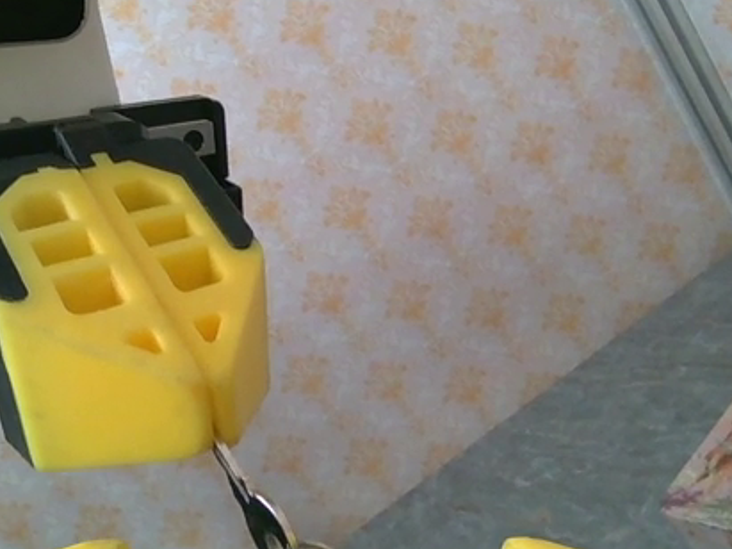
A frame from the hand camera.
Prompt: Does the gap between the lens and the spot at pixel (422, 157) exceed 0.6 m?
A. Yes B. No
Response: A.

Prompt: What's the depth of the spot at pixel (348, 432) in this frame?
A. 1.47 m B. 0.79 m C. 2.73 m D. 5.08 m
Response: B.

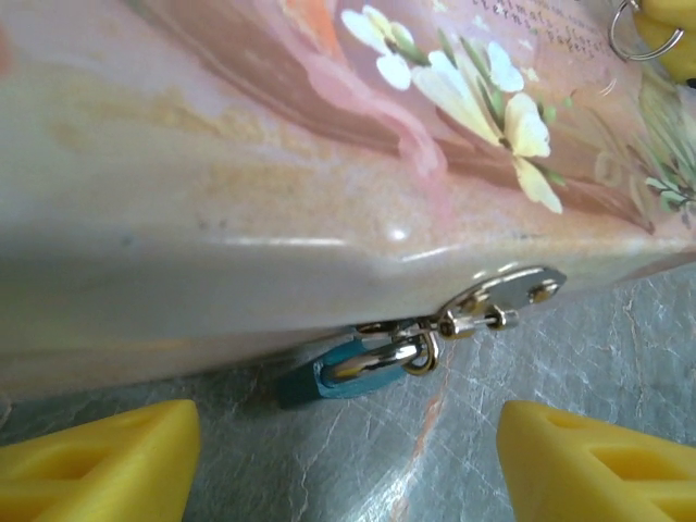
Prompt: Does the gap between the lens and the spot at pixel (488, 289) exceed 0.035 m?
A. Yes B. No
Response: A.

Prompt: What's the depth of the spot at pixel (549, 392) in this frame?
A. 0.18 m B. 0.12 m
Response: A.

